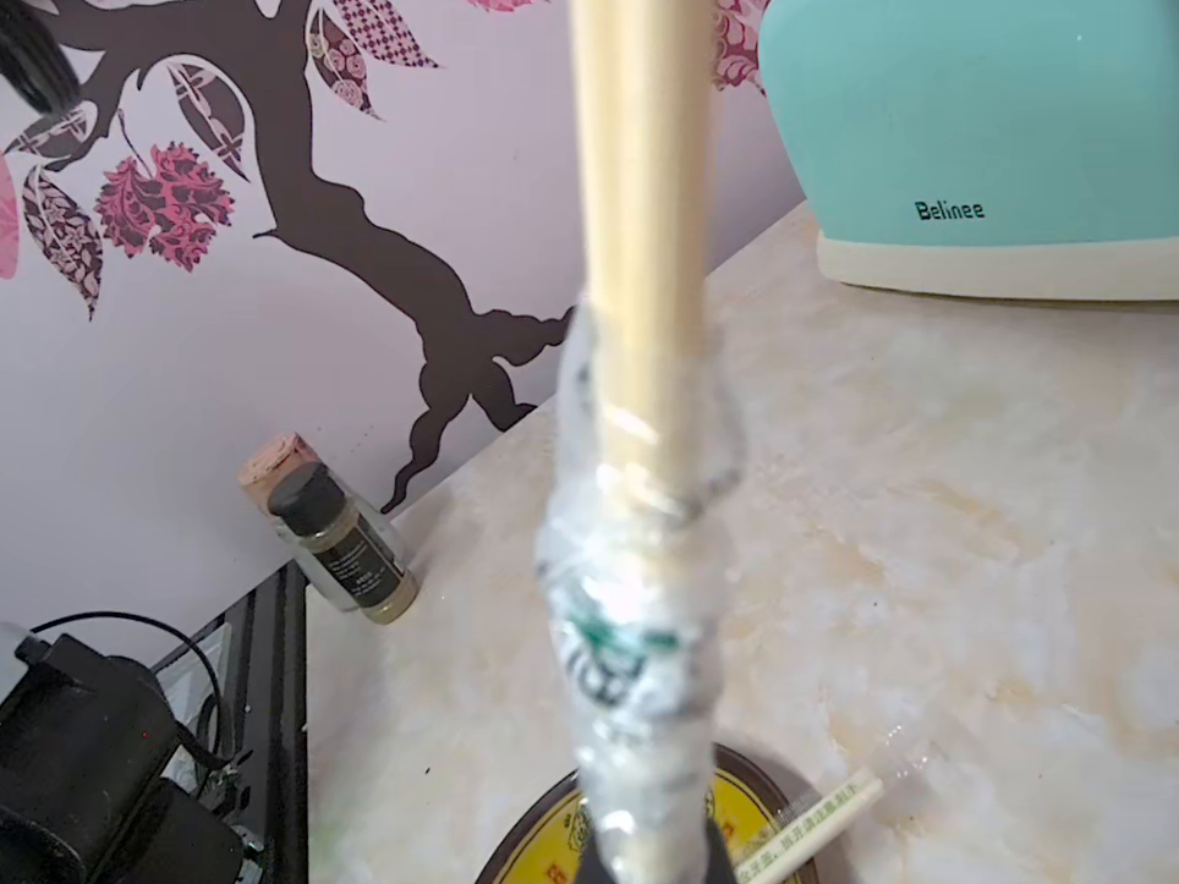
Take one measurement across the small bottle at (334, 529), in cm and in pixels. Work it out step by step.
Physical size ≈ 11.2 cm
Edge pixels: (295, 470), (393, 619)
Apparent size = √((393 - 295)² + (619 - 470)²) = 178 px
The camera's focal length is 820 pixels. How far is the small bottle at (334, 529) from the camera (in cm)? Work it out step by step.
Distance = focal length × physical size / apparent size = 820 × 11.2 / 178 = 51.6 cm
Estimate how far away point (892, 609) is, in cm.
34.8
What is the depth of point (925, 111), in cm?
41.9
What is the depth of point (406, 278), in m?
0.671
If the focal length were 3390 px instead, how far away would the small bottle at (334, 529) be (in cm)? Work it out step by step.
Distance = focal length × physical size / apparent size = 3390 × 11.2 / 178 = 213.3 cm
